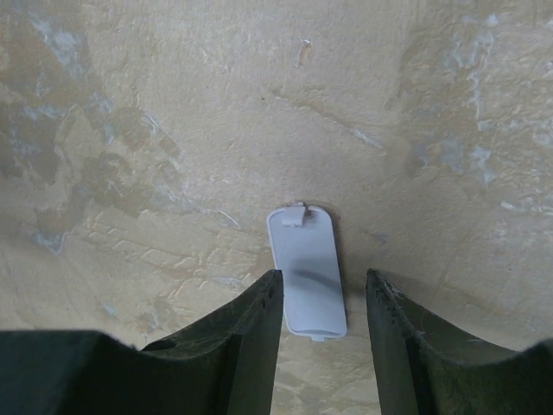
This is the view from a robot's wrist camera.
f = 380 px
distance, fingertips to the small white tabbed plate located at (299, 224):
2.4cm
